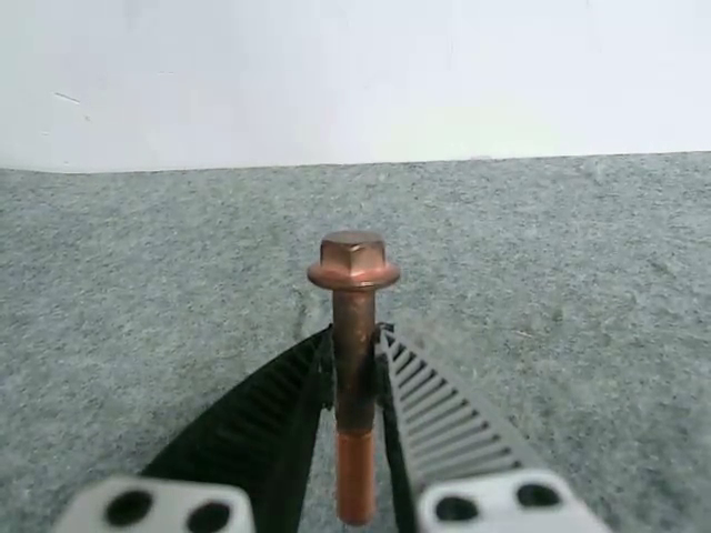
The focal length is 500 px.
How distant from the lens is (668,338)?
10.16 inches

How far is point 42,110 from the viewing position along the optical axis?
0.454 m

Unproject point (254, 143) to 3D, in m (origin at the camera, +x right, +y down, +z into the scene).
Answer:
(-0.091, -0.112, 0.452)

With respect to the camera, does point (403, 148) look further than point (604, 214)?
Yes

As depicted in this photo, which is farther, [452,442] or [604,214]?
[604,214]

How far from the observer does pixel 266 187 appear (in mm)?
430

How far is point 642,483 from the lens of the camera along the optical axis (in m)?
0.198

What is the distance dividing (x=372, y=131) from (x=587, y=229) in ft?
0.636

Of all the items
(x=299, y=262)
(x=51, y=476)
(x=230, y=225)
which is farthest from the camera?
(x=230, y=225)

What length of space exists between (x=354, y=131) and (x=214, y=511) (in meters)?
0.395

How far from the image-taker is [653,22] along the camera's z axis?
1.209 feet

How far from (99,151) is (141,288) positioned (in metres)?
0.213

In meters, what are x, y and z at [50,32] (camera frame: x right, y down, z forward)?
(-0.251, -0.194, 0.412)

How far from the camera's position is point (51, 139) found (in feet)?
1.537

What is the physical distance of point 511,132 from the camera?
42.6 centimetres

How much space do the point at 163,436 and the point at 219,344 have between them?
0.060 meters

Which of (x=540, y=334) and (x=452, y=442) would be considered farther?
(x=540, y=334)

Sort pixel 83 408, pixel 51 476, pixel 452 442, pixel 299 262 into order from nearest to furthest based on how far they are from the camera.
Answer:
pixel 452 442 < pixel 51 476 < pixel 83 408 < pixel 299 262

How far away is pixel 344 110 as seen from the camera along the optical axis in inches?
16.82

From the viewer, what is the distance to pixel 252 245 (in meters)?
0.360

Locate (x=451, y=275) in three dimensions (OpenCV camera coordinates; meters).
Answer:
(0.060, 0.005, 0.315)

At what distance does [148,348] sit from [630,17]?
1.316 feet

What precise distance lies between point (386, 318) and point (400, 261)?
2.21 inches
